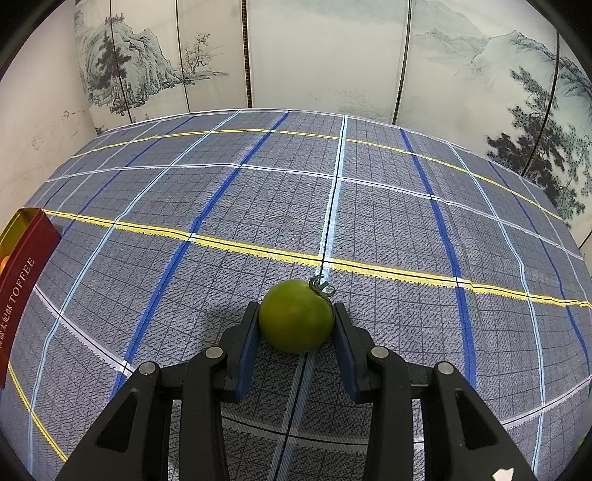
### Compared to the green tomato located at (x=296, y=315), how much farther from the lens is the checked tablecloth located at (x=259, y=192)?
10.4 centimetres.

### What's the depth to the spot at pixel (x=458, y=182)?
23.2 centimetres.

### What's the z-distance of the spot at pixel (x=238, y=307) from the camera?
13.0 centimetres.

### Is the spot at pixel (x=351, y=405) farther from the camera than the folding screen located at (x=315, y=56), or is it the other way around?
The folding screen located at (x=315, y=56).

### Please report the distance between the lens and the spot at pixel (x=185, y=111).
91.7 centimetres.

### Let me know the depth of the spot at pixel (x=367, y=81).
52.7 centimetres.

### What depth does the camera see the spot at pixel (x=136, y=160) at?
27.3 centimetres.

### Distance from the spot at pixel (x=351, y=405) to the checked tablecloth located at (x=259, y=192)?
17.9 centimetres.

